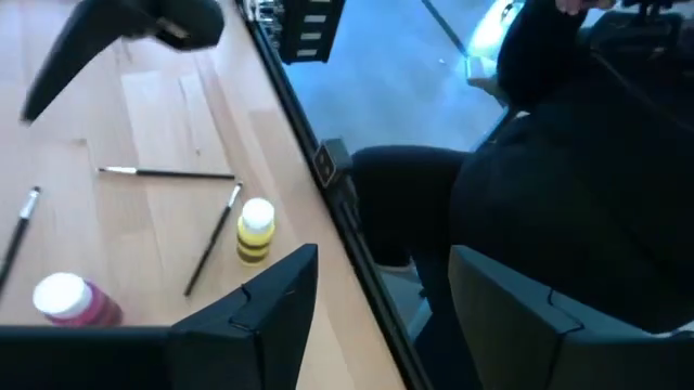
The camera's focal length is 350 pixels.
Query: Using pixel coordinates with the origin at the top-left corner, does the yellow bottle seen at (256, 220) have a larger x value than the red bottle seen at (71, 301)?
Result: yes
Query: Someone told to hand over the right one of the red bottle seen at (71, 301) and the yellow bottle seen at (256, 220), as seen in this photo, gives the red bottle seen at (71, 301). Was that wrong?
Result: yes
